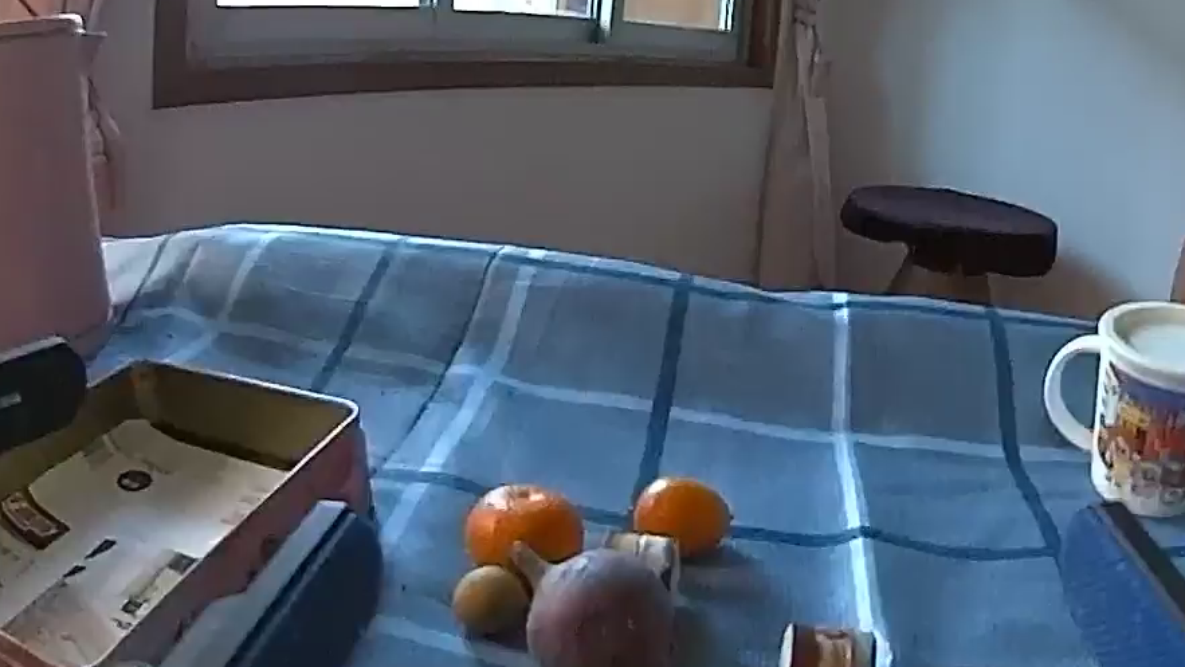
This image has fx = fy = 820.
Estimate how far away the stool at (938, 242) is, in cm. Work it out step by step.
Real span ≈ 57.2 cm
Opposite edges: (850, 231), (1055, 258)
Span in the image = √((1055 - 850)² + (258 - 231)²) = 207 px
Depth = focal length × real span / span in the image = 820 × 57.2 / 207 = 226.6 cm
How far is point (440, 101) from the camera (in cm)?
156.6
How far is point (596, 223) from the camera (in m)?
2.053
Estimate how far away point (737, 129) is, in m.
2.498
